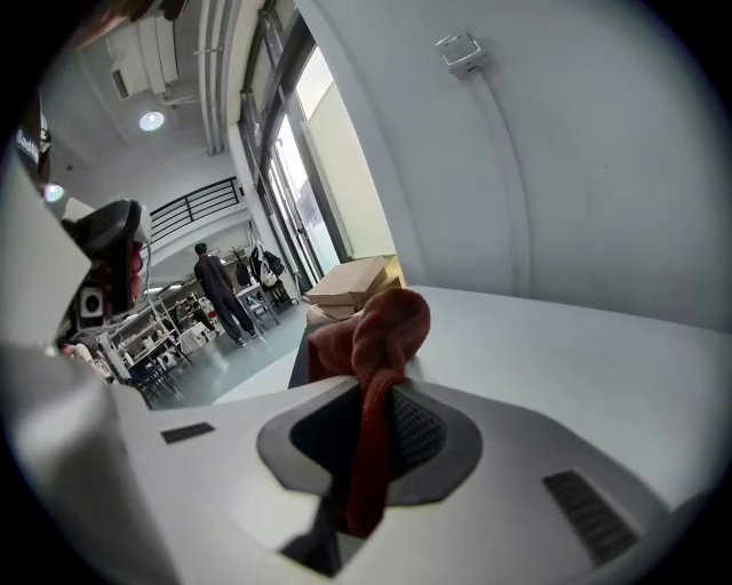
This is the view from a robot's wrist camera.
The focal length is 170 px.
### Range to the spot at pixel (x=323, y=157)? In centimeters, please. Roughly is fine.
110 centimeters, roughly.

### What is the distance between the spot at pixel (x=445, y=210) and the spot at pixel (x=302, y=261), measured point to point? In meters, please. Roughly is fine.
I get 2.47 meters.

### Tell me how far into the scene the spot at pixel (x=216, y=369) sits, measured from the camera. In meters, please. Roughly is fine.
I'd say 2.00 meters.

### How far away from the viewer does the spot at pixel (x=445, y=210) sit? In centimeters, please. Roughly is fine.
It's about 37 centimeters away.

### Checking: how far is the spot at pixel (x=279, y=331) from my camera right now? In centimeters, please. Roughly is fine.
Depth: 241 centimeters.

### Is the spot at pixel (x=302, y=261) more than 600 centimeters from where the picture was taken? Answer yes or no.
no

